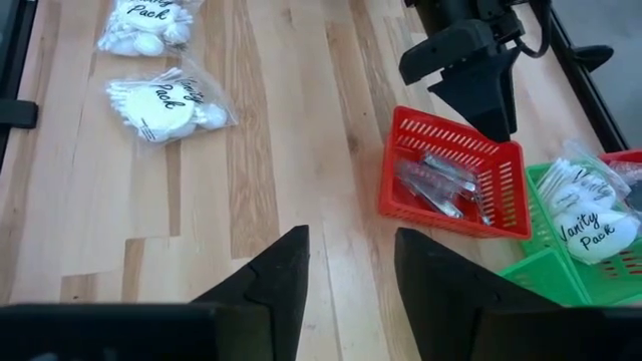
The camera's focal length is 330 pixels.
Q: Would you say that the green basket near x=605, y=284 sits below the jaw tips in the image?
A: Yes.
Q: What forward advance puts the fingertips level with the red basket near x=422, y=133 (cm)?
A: 25.9 centimeters ahead.
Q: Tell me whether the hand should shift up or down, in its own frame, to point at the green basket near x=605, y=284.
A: You'd move down.
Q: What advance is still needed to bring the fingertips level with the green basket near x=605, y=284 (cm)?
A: Around 20.6 centimeters forward.
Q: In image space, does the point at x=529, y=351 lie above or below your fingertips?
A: The point at x=529, y=351 appears below the fingertips in the picture.
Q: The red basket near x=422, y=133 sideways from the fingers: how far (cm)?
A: 10.1 centimeters to the right, approximately.
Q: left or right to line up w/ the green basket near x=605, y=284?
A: Going by the photo, right.
